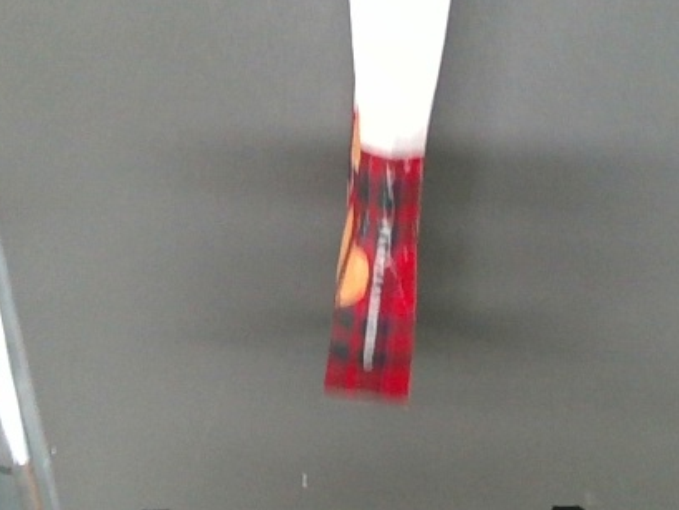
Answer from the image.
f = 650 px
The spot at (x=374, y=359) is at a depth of 12 in.
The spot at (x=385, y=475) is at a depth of 17 in.
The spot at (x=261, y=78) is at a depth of 14 in.
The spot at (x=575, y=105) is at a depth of 14 in.
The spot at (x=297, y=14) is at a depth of 14 in.
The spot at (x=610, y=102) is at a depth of 13 in.
